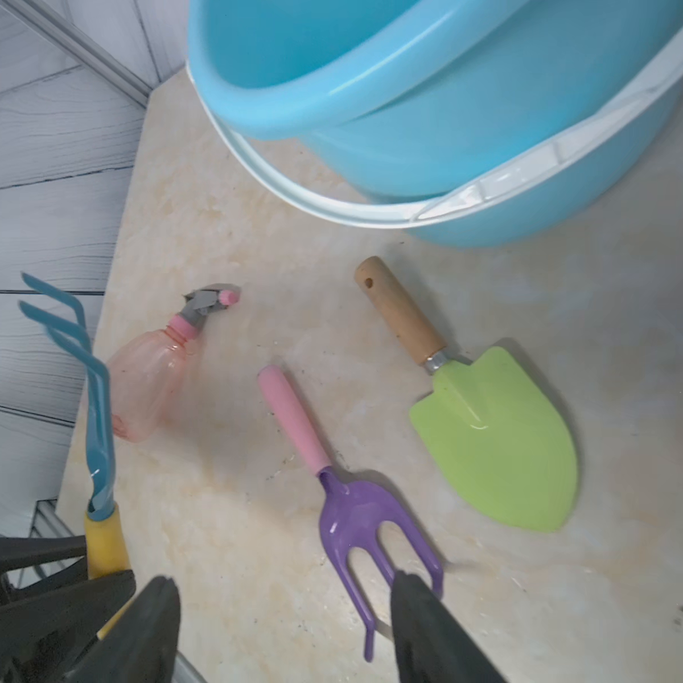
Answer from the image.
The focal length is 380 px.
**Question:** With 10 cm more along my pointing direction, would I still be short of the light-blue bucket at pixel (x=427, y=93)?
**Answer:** no

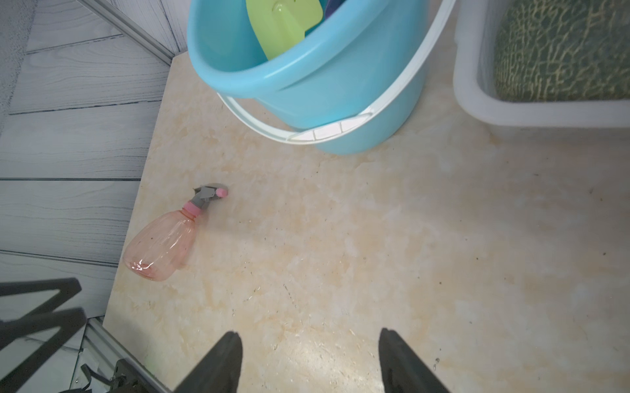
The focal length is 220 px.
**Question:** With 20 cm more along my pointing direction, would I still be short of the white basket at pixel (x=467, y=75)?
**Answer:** no

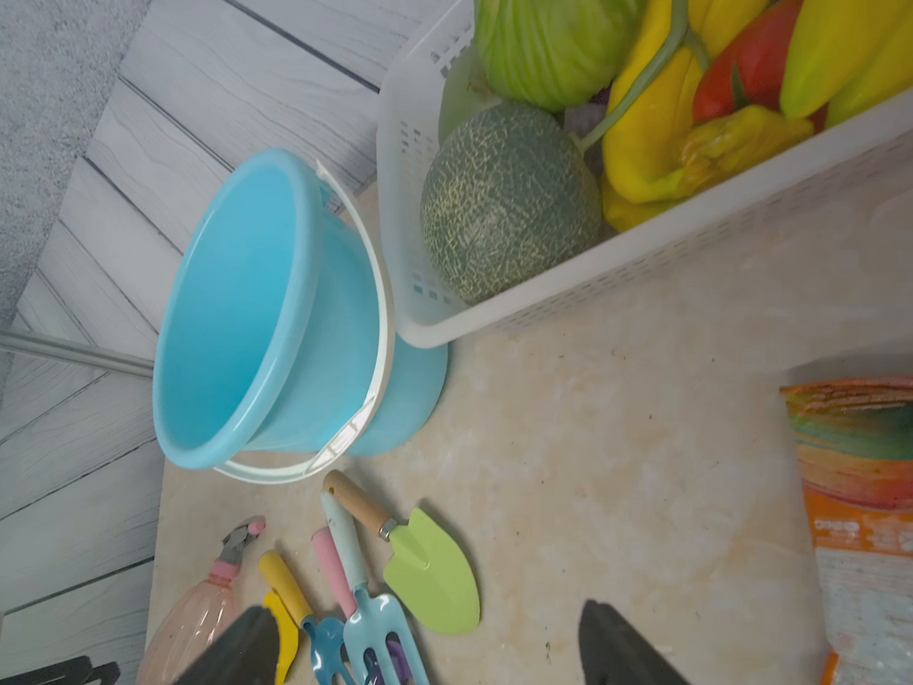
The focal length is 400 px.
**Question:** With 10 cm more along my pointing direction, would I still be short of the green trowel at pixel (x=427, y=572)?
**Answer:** yes

